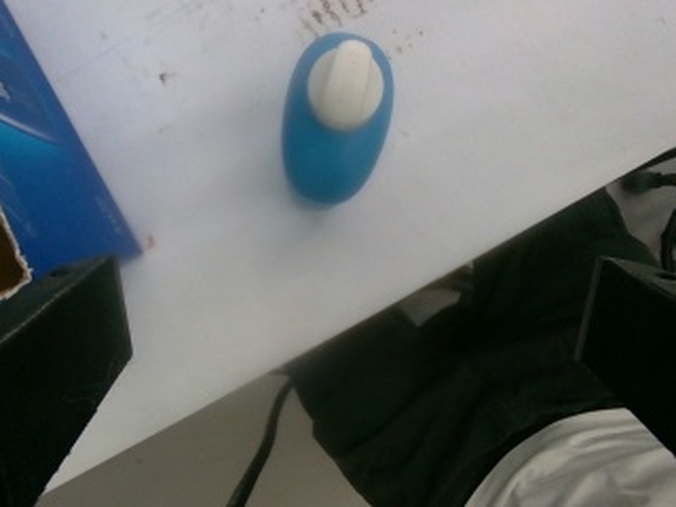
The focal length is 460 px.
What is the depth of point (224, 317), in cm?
39.2
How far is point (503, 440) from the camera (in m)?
0.461
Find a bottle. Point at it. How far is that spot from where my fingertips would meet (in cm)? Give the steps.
Where the fingertips would meet: at (345, 284), depth ≈ 11.4 cm
Bottle: at (336, 117), depth ≈ 19.8 cm
Ahead = object depth − fingertip depth = 19.8 − 11.4 = 8.4 cm
Right of the fingertips ≈ 0.3 cm
Down from the fingertips ≈ -6.6 cm
Straight-line distance = √(ahead² + right² + down²) = √(8.4² + 0.3² + (-6.6)²) = 10.7 cm
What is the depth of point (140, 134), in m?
0.378
